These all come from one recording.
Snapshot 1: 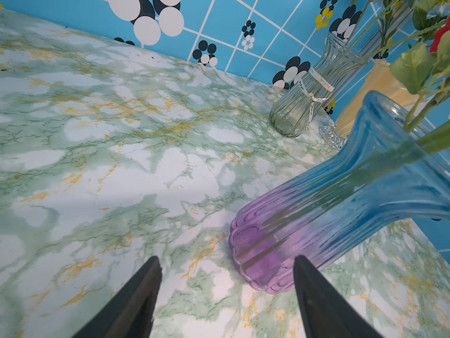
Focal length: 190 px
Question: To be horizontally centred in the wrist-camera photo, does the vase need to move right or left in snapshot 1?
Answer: left

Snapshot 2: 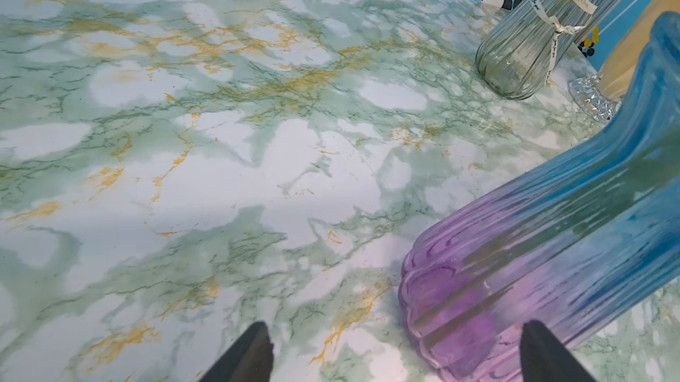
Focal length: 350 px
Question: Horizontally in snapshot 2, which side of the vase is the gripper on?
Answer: left

